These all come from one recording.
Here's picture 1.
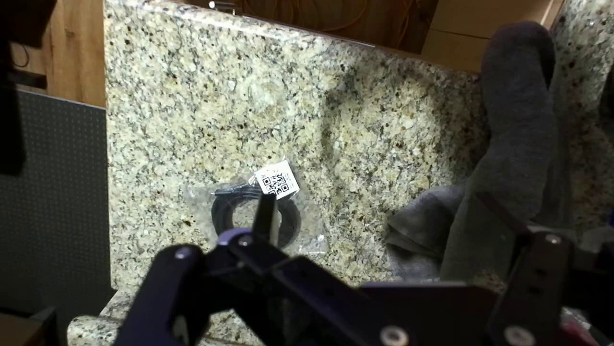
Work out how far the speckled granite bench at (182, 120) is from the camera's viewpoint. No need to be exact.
About 50 centimeters.
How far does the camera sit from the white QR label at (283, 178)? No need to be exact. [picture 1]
About 51 centimeters.
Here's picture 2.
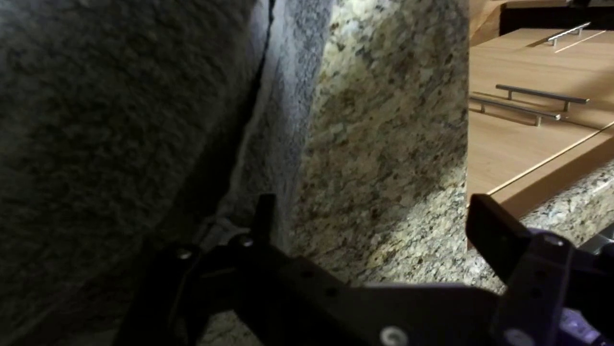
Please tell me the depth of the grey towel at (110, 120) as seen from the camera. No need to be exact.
About 10 centimeters.
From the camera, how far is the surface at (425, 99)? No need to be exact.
About 27 centimeters.
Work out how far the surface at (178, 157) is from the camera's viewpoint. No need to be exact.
About 11 centimeters.
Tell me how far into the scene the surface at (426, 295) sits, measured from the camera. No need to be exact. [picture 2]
About 9 centimeters.
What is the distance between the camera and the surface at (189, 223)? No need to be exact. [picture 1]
About 57 centimeters.
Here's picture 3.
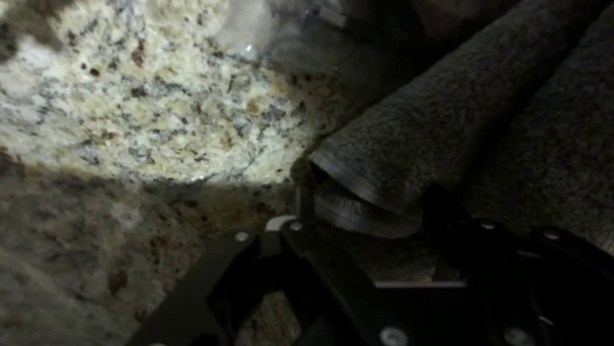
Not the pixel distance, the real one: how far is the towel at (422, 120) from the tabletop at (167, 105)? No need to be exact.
About 11 centimeters.
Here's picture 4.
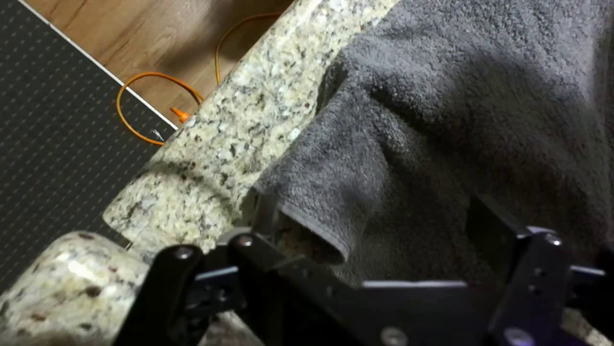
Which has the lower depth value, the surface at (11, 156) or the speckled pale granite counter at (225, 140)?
The speckled pale granite counter at (225, 140).
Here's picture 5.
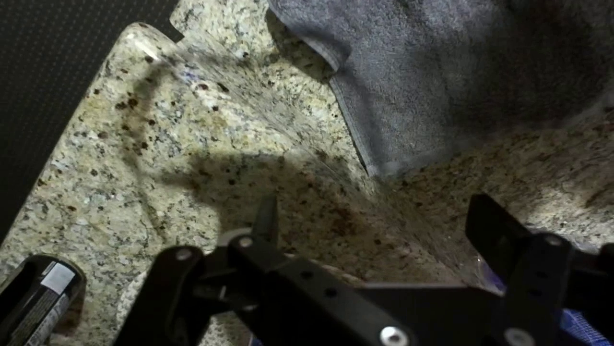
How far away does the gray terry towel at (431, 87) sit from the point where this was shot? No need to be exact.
About 35 centimeters.
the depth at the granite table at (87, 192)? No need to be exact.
About 33 centimeters.
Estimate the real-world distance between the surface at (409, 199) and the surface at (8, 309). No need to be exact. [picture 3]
About 14 centimeters.
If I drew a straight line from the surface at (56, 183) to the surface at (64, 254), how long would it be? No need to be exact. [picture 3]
About 3 centimeters.
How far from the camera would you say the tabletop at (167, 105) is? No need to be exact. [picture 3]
About 16 centimeters.
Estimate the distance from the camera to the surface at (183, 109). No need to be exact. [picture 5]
About 28 centimeters.
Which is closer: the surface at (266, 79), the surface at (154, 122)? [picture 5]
The surface at (154, 122).
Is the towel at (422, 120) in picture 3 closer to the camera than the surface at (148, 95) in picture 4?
Yes.
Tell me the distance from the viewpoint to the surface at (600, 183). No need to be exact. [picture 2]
About 48 centimeters.
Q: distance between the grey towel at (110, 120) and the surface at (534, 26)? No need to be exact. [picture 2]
About 160 centimeters.
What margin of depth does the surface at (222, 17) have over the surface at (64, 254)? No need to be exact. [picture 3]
About 4 centimeters.
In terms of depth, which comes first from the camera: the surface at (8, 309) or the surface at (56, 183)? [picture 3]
The surface at (8, 309).
